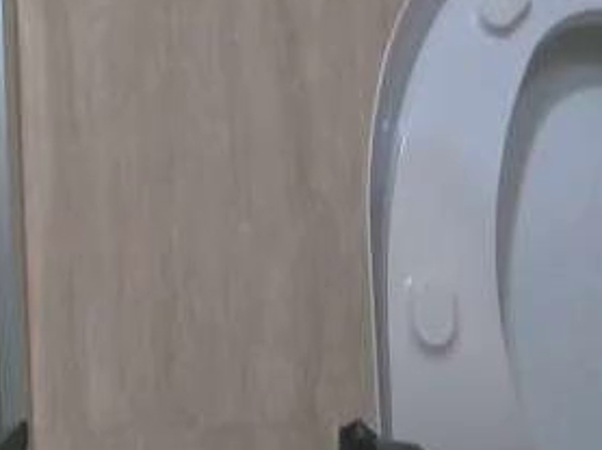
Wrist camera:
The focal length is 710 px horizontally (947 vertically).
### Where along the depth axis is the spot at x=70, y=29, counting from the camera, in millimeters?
Roughly 912 mm

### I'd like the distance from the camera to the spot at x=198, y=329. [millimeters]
Roughly 879 mm

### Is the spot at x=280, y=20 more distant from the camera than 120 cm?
No

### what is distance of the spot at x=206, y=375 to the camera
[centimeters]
Roughly 87.4 cm

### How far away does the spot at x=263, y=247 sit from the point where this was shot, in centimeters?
Roughly 88.7 cm

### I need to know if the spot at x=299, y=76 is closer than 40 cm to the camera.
No

